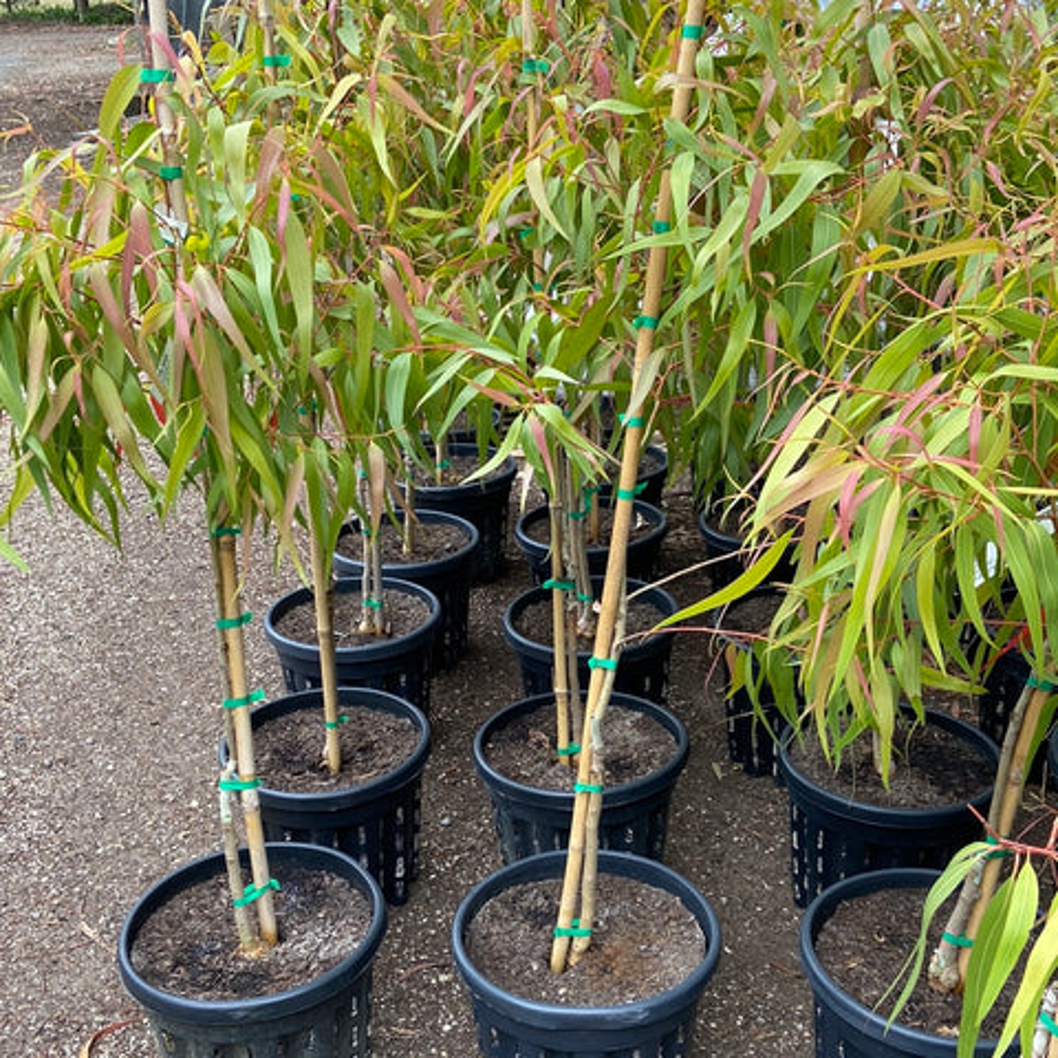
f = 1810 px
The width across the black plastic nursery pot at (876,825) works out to 0.30 m.
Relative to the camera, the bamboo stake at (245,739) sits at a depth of 2.31 m.
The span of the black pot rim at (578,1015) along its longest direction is 0.33 m.
